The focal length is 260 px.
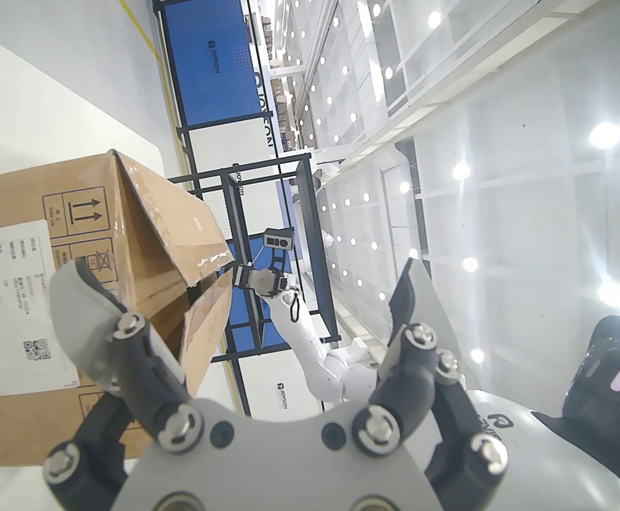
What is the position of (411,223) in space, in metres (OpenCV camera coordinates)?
(2.078, -0.673, 5.620)

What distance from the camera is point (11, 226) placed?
0.469ft

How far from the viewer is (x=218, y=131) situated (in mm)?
2829

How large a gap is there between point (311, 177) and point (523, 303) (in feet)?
16.324

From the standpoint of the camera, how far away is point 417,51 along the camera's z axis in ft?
14.484

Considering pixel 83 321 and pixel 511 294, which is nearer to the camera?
pixel 83 321

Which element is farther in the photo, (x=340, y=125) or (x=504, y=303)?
(x=340, y=125)

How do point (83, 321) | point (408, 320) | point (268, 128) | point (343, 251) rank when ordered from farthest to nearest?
point (343, 251) > point (268, 128) > point (408, 320) > point (83, 321)

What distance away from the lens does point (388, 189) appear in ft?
19.187

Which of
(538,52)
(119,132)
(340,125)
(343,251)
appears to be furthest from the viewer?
(343,251)

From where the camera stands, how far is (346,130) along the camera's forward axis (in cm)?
618.5

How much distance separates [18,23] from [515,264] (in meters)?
5.905

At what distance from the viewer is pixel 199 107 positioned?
275.2cm

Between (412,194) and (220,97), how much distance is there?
4185 mm

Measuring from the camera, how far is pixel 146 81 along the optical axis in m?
2.088

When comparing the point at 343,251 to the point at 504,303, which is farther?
the point at 343,251

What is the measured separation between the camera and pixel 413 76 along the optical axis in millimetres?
4665

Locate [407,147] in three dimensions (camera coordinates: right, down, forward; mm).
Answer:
(1979, -2198, 5442)

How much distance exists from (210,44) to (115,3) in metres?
1.181

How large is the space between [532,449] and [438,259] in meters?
5.606

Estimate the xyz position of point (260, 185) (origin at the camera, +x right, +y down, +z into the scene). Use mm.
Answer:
(-591, -831, 3064)

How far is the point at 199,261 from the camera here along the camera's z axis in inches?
9.40

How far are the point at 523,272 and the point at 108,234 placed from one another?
5530 millimetres
